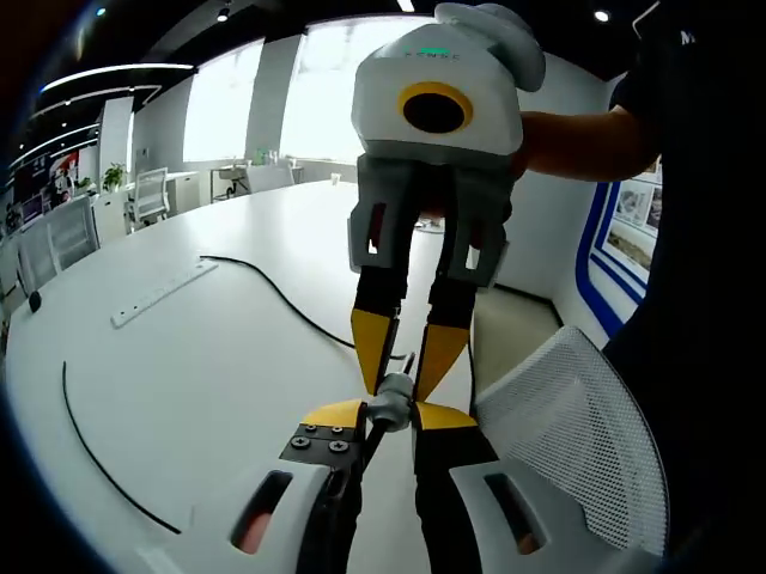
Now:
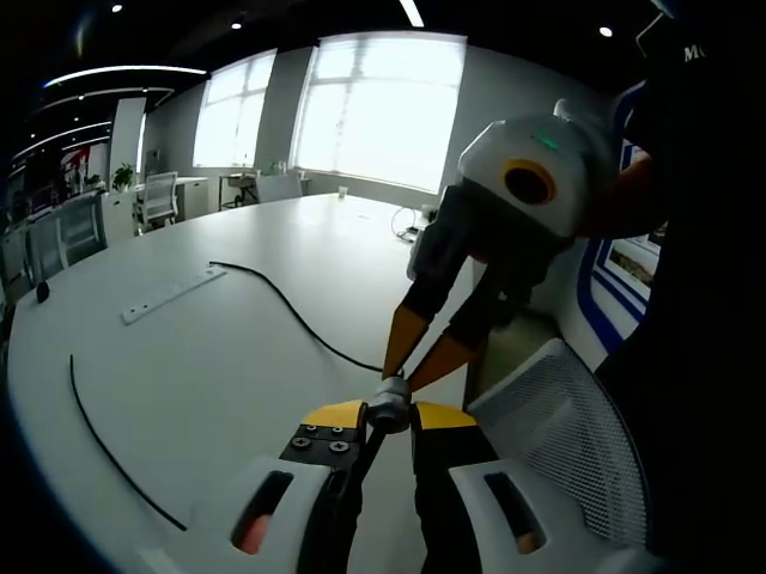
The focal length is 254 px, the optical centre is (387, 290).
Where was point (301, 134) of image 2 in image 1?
[291, 123]
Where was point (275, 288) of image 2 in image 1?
[268, 279]
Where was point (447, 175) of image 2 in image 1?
hidden
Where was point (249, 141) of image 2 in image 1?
[239, 133]
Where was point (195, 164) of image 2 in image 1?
[185, 159]
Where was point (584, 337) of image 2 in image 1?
[586, 323]
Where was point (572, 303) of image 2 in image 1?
[571, 287]
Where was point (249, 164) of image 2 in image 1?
[240, 155]
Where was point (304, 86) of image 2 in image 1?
[293, 75]
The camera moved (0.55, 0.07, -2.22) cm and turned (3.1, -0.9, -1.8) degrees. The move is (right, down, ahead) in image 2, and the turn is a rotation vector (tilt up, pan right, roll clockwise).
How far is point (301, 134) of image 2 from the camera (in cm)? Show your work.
In image 1: (291, 123)
Lens distortion: too large to triangulate
Depth ~ 247.0 cm
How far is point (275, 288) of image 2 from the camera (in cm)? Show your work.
In image 1: (268, 279)
Lens distortion: too large to triangulate
Depth ~ 50.3 cm
